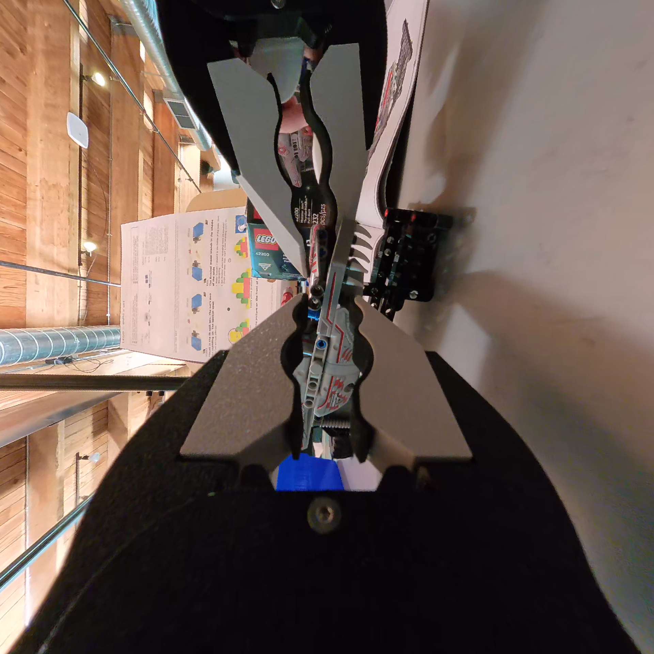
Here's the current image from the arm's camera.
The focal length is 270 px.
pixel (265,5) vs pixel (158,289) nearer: Pixel (265,5).
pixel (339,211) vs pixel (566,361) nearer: Pixel (566,361).
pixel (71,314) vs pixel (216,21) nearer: Pixel (216,21).
